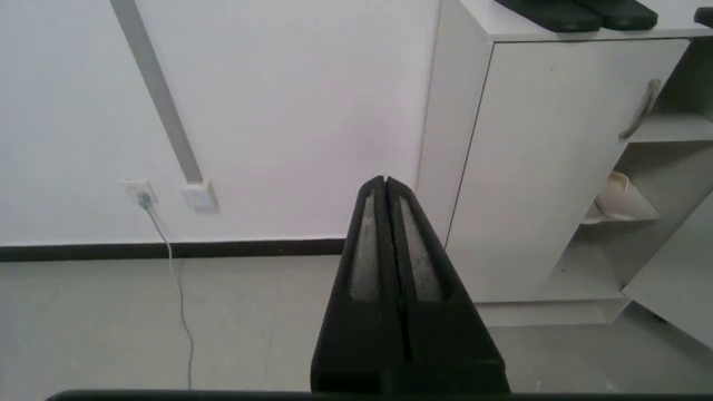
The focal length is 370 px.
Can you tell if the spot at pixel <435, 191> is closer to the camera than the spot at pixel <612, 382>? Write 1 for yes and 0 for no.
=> 1
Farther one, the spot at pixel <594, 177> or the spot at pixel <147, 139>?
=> spot at pixel <147, 139>
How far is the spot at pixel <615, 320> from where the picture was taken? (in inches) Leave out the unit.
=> 44.4
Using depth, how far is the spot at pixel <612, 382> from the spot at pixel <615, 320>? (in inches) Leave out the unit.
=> 8.0
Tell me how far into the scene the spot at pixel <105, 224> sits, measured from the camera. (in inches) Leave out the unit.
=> 45.3
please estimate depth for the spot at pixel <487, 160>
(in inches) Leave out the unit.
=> 24.9
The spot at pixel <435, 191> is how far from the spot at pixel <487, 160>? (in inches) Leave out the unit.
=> 9.1
